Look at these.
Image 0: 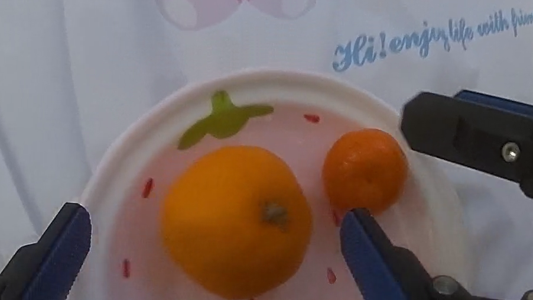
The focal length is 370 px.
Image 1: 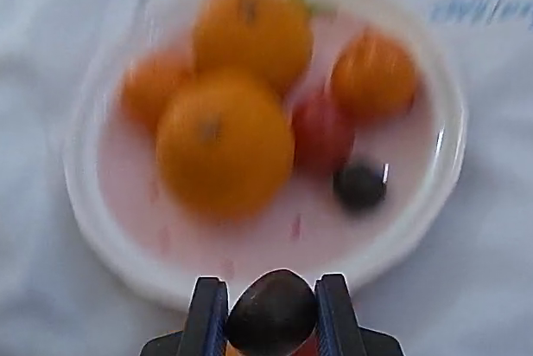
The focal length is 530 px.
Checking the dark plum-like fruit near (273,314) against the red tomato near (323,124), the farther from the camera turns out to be the red tomato.
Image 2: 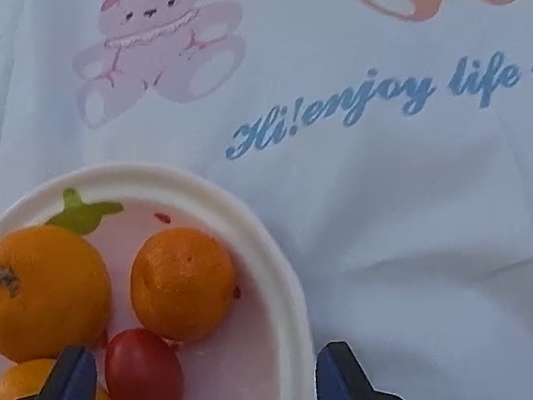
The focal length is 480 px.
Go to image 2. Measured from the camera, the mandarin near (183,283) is 6.8 inches away.
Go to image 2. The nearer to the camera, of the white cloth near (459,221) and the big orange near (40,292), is the white cloth.
